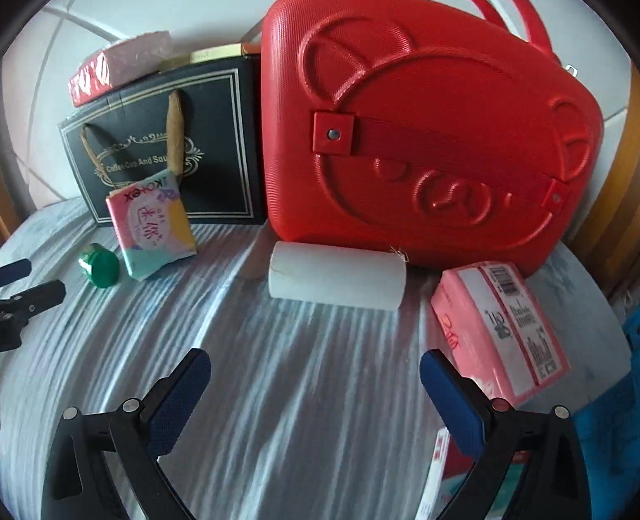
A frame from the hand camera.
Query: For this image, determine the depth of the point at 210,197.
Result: ~0.250 m
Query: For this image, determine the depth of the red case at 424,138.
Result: ~0.138 m
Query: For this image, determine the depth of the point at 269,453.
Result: ~0.123 m
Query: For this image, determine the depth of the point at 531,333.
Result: ~0.130 m
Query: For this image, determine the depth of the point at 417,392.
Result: ~0.155 m
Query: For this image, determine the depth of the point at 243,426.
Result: ~0.134 m
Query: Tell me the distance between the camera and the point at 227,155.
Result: ~0.217 m
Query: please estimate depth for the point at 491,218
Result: ~0.164 m
